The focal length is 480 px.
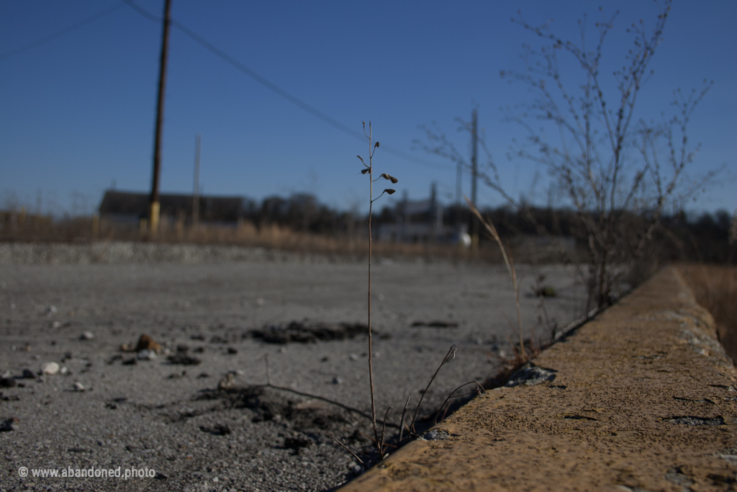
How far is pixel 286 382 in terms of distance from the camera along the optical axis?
226 centimetres

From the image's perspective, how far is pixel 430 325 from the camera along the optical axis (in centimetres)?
389

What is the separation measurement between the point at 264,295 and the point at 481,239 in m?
23.6

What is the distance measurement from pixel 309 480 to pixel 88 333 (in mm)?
2282

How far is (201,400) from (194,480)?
0.70 m

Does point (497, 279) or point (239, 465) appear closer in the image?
point (239, 465)

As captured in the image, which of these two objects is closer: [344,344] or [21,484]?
[21,484]

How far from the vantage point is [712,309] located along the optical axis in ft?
13.2

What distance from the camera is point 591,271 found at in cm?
316

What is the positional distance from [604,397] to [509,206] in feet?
8.15

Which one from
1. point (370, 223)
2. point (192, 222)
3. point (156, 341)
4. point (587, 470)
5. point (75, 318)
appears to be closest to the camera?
point (587, 470)

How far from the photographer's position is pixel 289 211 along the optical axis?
37500 millimetres

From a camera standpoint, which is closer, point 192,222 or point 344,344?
point 344,344

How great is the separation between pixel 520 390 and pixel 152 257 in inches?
318

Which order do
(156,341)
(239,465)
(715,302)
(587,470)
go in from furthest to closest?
(715,302), (156,341), (239,465), (587,470)

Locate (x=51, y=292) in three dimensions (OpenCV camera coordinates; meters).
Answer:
(-2.98, 0.44, 4.56)

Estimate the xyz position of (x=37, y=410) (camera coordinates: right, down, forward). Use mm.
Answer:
(-1169, 580, 1713)

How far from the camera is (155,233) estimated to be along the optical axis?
9164mm

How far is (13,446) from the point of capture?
4.64 feet

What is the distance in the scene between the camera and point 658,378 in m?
1.34

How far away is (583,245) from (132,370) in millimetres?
4197

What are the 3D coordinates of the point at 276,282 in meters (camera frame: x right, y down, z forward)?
(-1.29, 0.51, 6.82)

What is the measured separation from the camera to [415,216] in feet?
182
